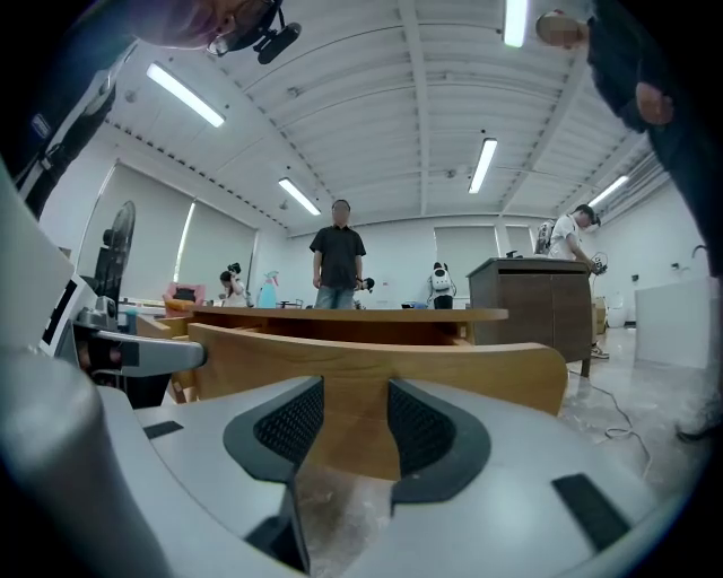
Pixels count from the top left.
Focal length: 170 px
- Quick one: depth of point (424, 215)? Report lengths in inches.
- 134.6 in.
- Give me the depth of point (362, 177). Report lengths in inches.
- 105.0 in.
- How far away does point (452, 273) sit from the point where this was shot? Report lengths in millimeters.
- 3409 mm.
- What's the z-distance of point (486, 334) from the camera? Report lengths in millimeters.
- 881 mm.
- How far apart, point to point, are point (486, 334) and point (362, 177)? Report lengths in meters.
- 3.008 m.
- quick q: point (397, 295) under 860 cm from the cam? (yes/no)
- Yes.
